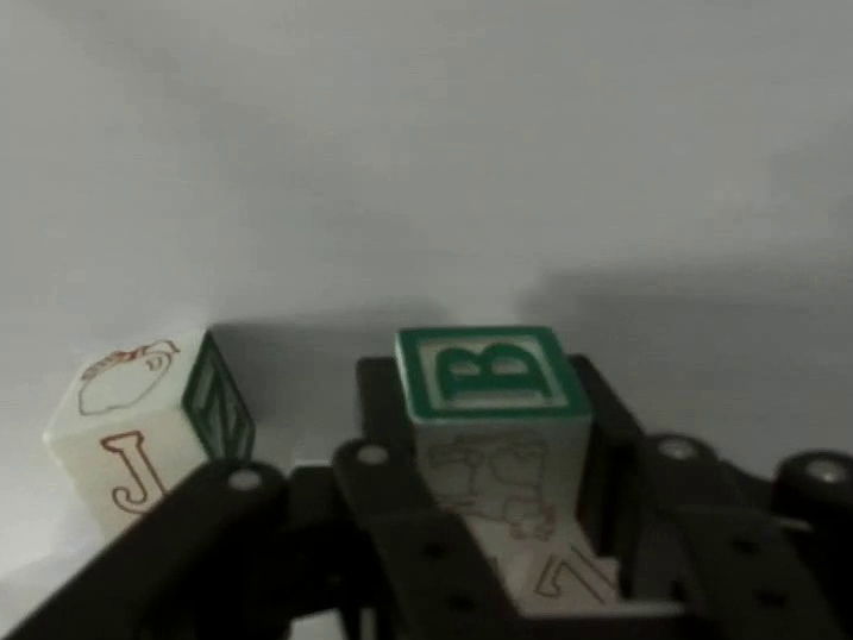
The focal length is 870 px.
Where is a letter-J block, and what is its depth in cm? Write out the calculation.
Pixel: (152, 415)
Endpoints: (65, 470), (229, 373)
Span in the image = sqrt((229 - 65)^2 + (470 - 373)^2) = 191 px
Actual span: about 3.9 cm
Distance = focal length * actual span / span in the image = 870 * 3.9 / 191 = 17.8 cm
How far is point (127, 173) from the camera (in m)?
0.172
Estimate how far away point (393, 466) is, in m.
0.124
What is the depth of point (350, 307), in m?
0.184
